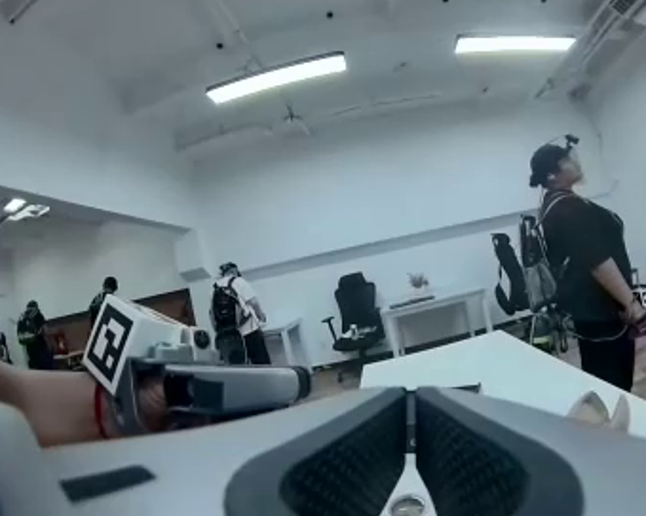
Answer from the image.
The spot at column 614, row 71 vs the spot at column 572, row 2: is the first one farther from the camera? (yes/no)
yes
Depth of the spot at column 173, row 135 from the viewer, in m?
3.55m
What's the distance from my viewpoint to the spot at column 206, row 226, in m?
3.86m
what depth is the spot at column 358, row 190 at
Measure in m.
3.40m
Is the spot at column 257, row 207 less than 5m away from where the picture was taken? (yes/no)
yes
Let me know the depth of the spot at column 276, row 270. Measure in m.
3.66m
how far between the spot at column 276, row 270 and the spot at column 257, row 207
Measure in m.
0.83m
